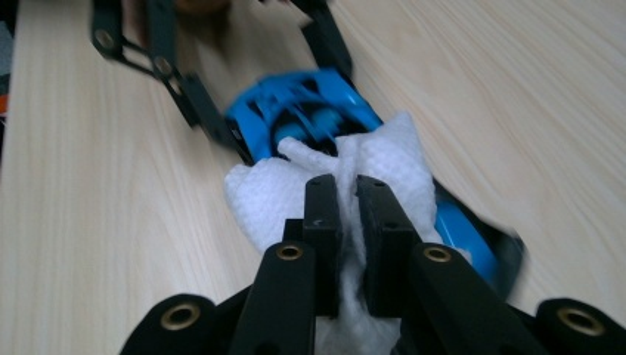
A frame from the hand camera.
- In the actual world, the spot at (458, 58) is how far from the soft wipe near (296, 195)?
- ~16.8 cm
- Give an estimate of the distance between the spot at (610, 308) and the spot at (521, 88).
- ~12.4 cm
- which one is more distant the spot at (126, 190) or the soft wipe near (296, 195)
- the spot at (126, 190)
